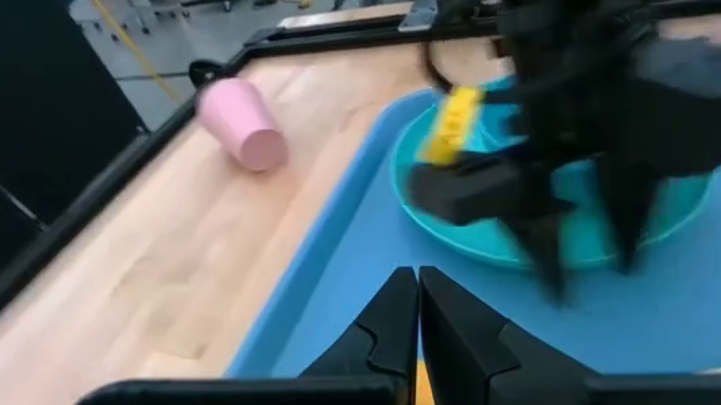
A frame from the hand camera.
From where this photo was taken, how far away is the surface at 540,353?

Depth: 63 mm.

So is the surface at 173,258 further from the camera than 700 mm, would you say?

Nope.

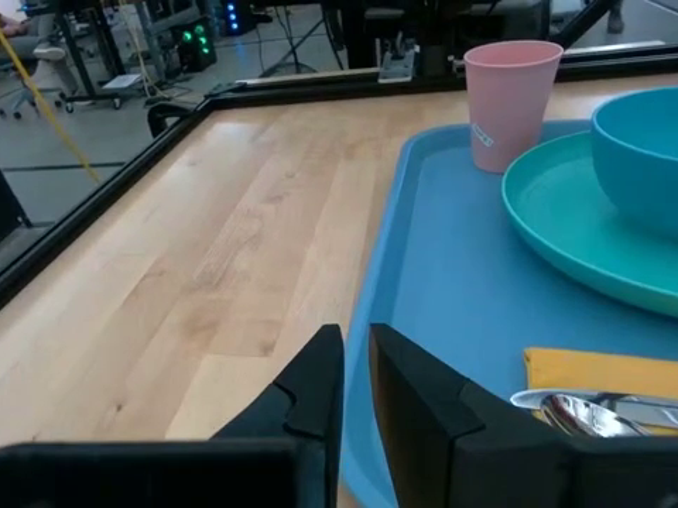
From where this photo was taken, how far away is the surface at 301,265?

Depth: 383 mm.

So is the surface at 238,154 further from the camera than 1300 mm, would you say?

Nope.

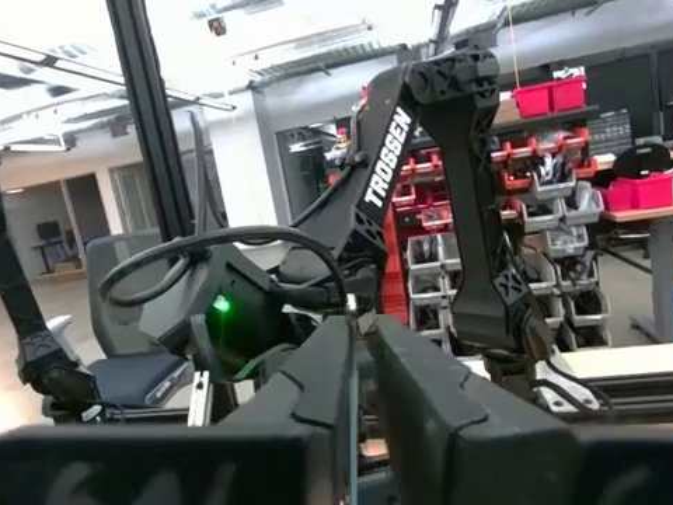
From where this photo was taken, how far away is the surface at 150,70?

Depth: 499 mm.

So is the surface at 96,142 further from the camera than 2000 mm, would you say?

Yep.

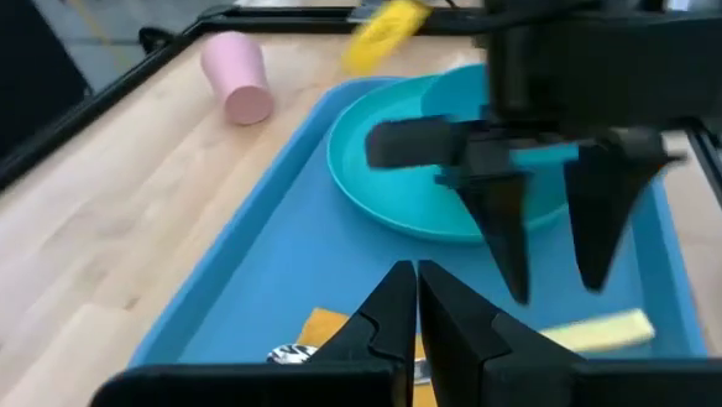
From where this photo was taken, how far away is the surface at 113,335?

Depth: 319 mm.

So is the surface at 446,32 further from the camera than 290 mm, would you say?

Yep.

